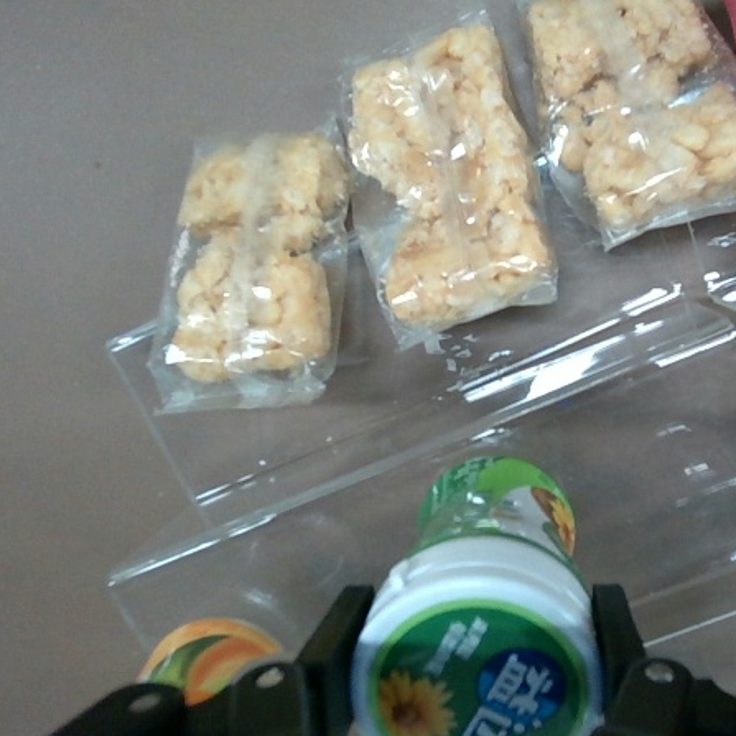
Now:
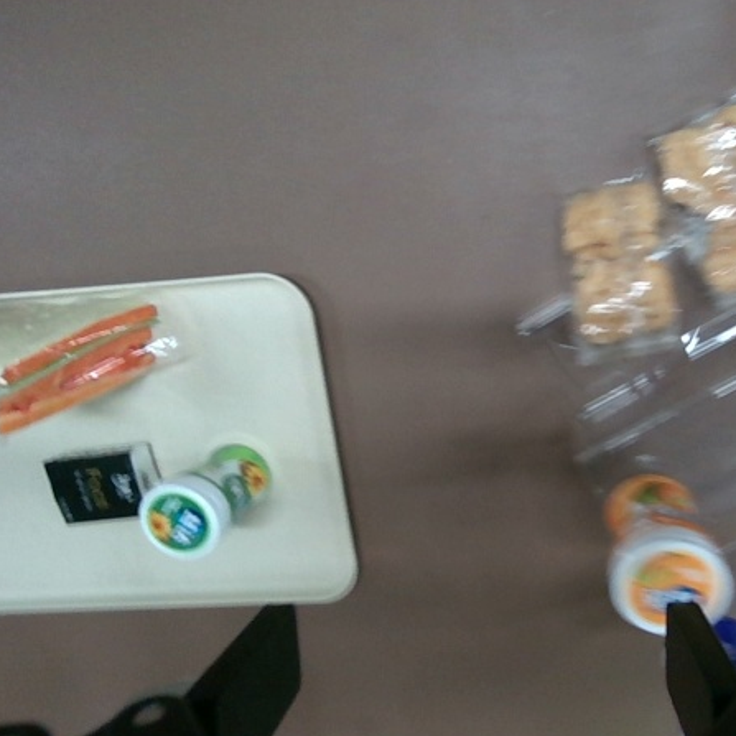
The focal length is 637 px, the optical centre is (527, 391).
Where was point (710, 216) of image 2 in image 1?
[405, 199]
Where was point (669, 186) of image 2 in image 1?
[352, 146]
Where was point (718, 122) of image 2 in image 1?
[433, 52]
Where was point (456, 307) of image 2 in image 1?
[45, 299]
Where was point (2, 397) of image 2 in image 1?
out of view
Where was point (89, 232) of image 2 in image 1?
out of view
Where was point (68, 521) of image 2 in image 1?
out of view
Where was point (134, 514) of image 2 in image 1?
out of view
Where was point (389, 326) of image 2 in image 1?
out of view
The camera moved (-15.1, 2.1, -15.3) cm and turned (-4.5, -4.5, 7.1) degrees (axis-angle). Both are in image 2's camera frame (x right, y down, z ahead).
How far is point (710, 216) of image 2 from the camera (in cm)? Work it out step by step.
Same point in image 1: (405, 199)
Lens distortion: small
Corrected for the turn = (405, 199) rotated by (4.5, 4.5, -7.1) degrees = (428, 160)
Parallax in x = 428 - 710 = -282 px
Pixels from centre = 428 - 527 = -99 px
Depth = (focal length * move right - pixels from centre * move ahead) / parallax = (637 * (-15.1) - (-99) * (-15.3)) / (-282) = (-9618.7 - 1514.7) / (-282) = -11133.4 / (-282) = 39.5 cm
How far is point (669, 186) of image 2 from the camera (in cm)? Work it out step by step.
Same point in image 1: (352, 146)
Lens distortion: small
Corrected for the turn = (352, 146) rotated by (4.5, 4.5, -7.1) degrees = (368, 114)
Parallax in x = 368 - 669 = -301 px
Pixels from centre = 368 - 527 = -159 px
Depth = (focal length * move right - pixels from centre * move ahead) / parallax = (637 * (-15.1) - (-159) * (-15.3)) / (-301) = (-9618.7 - 2432.7) / (-301) = -12051.4 / (-301) = 40.0 cm
